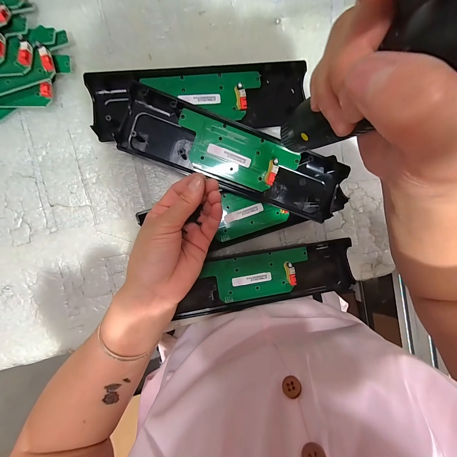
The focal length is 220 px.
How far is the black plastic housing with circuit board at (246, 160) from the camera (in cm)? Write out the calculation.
Edge pixels: (126, 116), (348, 200)
True size ≈ 26.5 cm
Size in the image = √((348 − 126)² + (200 − 116)²) = 237 px
Depth = focal length × true size / size in the image = 220 × 26.5 / 237 = 24.6 cm
